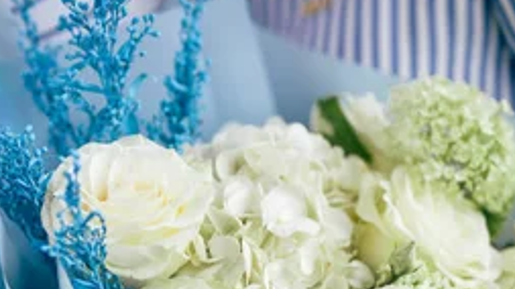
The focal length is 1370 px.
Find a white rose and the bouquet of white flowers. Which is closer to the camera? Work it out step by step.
White rose: pixel (137, 204), depth ≈ 69.5 cm
Bouquet of white flowers: pixel (363, 285), depth ≈ 77.1 cm
Comparison: 69.5 < 77.1
Answer: white rose
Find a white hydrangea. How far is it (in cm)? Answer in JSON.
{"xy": [279, 216], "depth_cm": 73.0}
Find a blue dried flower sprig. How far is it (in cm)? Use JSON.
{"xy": [88, 55], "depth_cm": 73.8}
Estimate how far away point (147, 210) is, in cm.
69.5
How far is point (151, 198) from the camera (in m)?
0.700
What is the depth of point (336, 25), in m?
0.973
